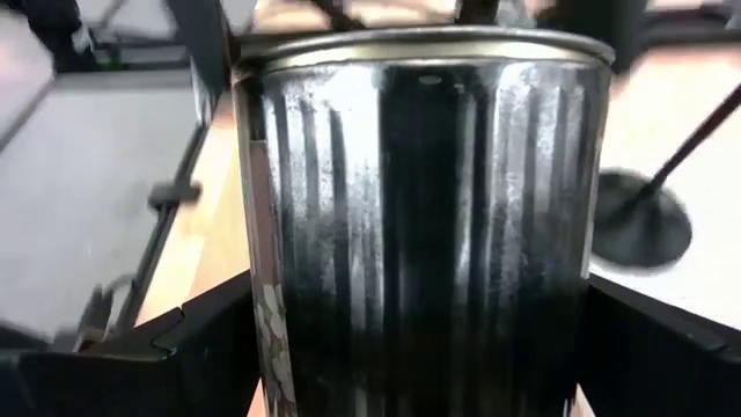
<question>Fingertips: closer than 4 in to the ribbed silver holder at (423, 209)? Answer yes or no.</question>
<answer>yes</answer>
